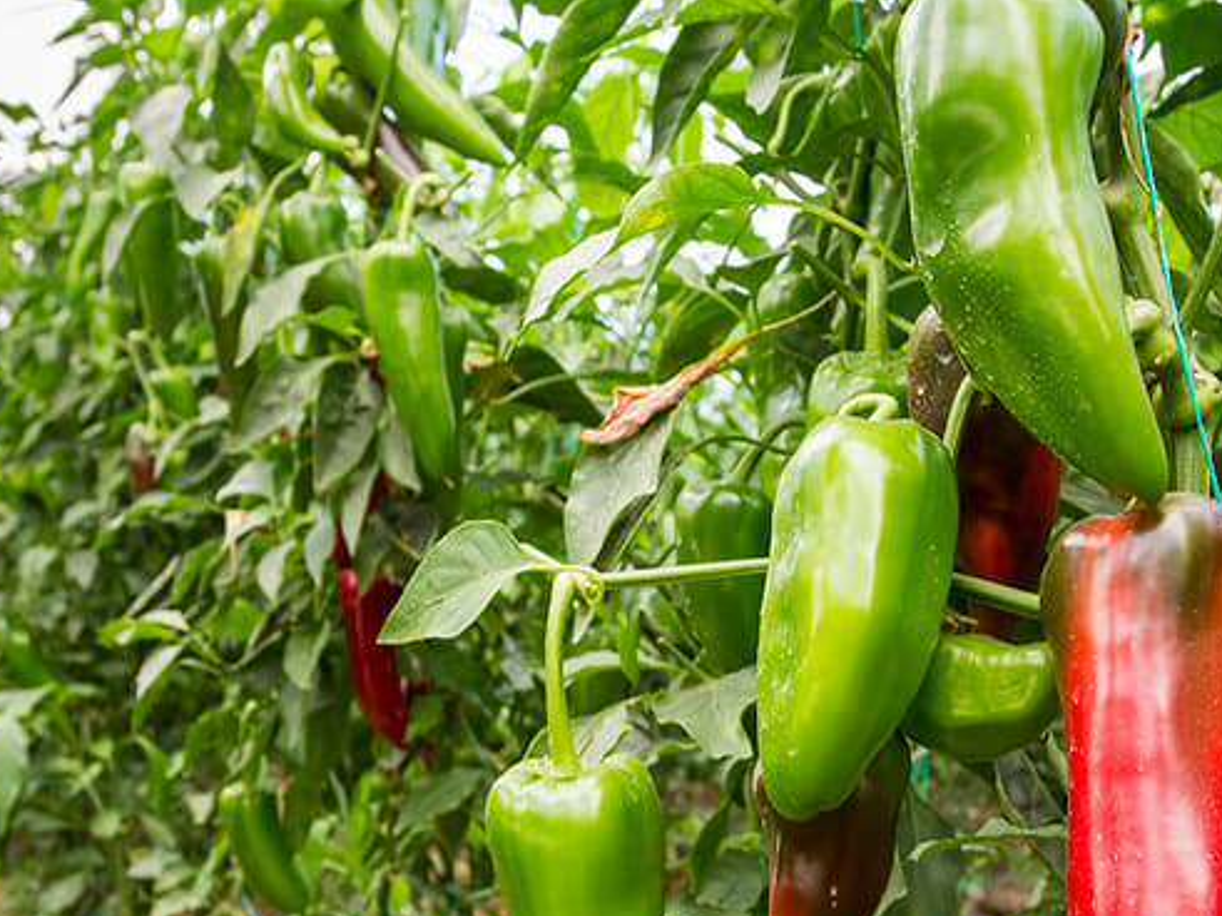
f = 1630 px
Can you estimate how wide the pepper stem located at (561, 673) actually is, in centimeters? 0.5 cm.
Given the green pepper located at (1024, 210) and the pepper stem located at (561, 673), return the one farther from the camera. The pepper stem.
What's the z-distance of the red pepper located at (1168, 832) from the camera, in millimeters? 304 mm.
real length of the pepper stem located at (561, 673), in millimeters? 49 mm.
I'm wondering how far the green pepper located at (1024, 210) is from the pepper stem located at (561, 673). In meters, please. 0.159 m.
